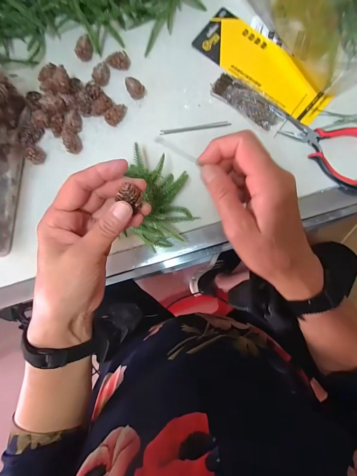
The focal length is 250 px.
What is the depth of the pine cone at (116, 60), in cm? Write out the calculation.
Opposite edges: (105, 60), (130, 60)
Physical span ~ 3.9 cm
Span in the image = 130 - 105 = 25 px
Distance = focal length * physical span / span in the image = 250 * 3.9 / 25 = 39.0 cm
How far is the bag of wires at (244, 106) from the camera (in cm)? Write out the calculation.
Opposite edges: (215, 81), (282, 126)
Physical span ~ 11.9 cm
Span in the image = sqrt((282 - 215)**2 + (126 - 81)**2) = 81 px
Distance = focal length * physical span / span in the image = 250 * 11.9 / 81 = 36.7 cm
